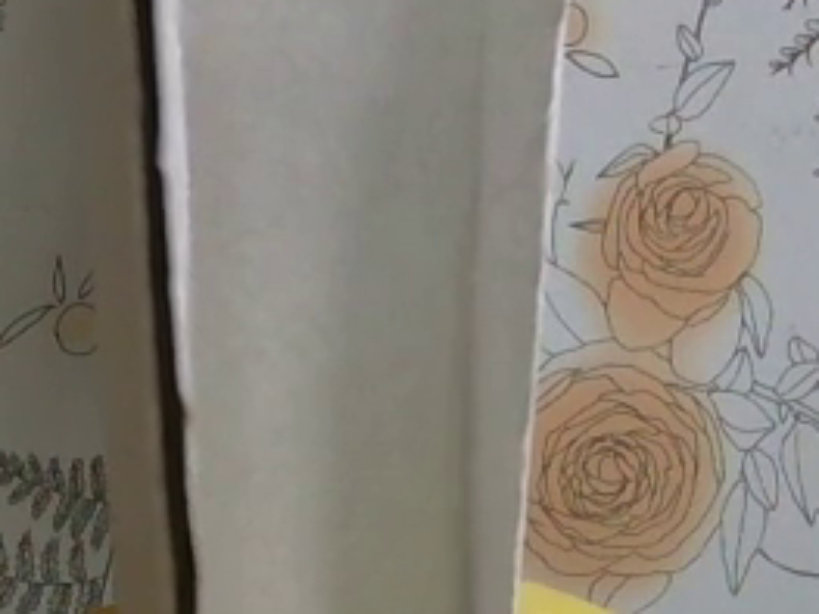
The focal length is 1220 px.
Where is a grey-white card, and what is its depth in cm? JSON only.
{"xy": [353, 85], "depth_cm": 6.1}
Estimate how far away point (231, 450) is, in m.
0.063
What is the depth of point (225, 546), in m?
0.064
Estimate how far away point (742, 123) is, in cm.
19.7
